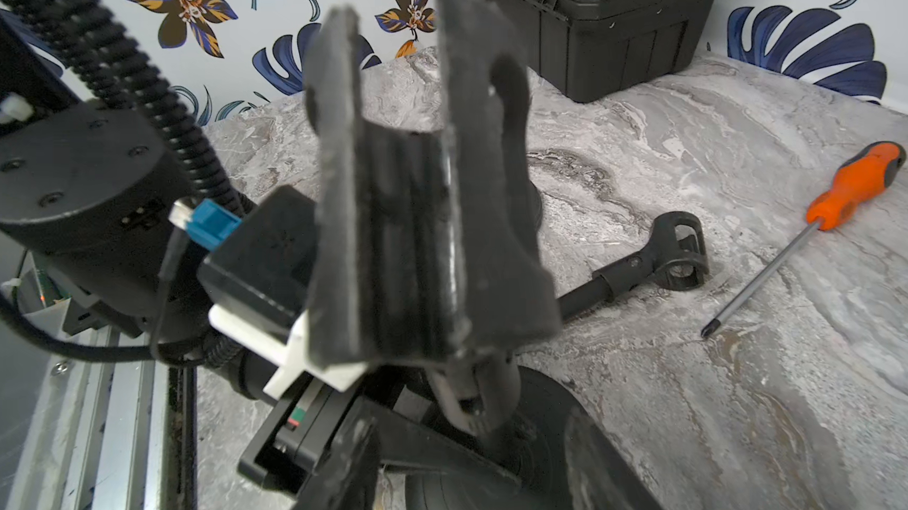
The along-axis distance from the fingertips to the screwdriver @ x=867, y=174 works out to 22.2cm.
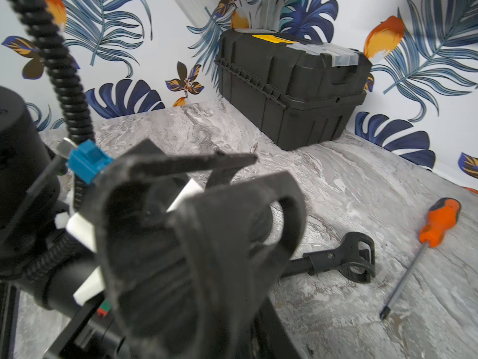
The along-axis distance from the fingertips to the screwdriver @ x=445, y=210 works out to 19.6cm.
